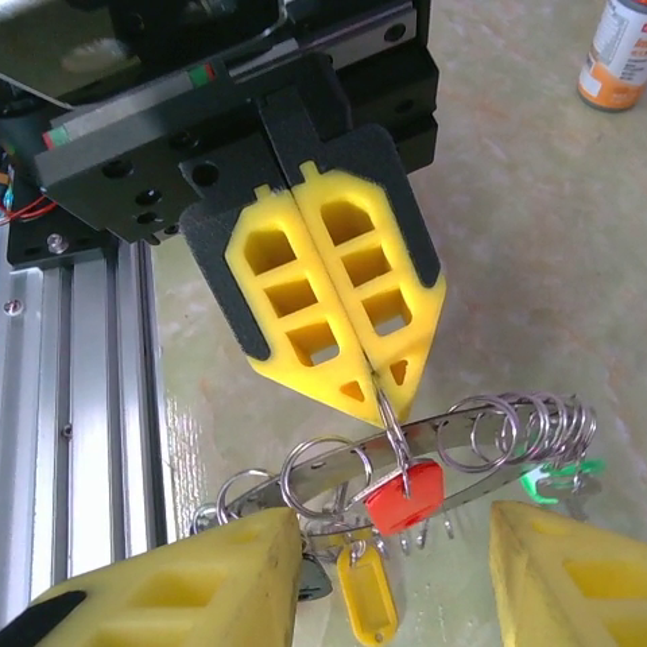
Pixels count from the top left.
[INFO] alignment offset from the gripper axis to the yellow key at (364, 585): left by 1.2 cm, down by 15.8 cm
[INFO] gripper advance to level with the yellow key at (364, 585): 11.5 cm
